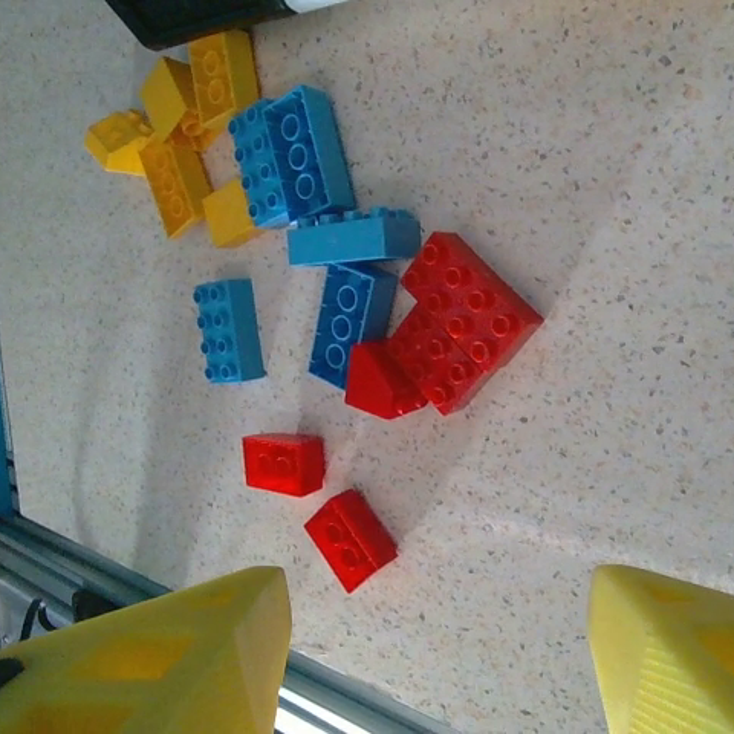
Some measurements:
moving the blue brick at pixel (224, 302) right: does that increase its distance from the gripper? no
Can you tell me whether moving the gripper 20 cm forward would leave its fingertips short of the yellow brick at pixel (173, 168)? yes
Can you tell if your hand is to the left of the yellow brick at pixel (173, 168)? no
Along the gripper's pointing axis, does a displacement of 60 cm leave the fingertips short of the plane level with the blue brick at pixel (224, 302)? no
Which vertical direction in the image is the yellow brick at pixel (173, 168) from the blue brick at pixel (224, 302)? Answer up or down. up
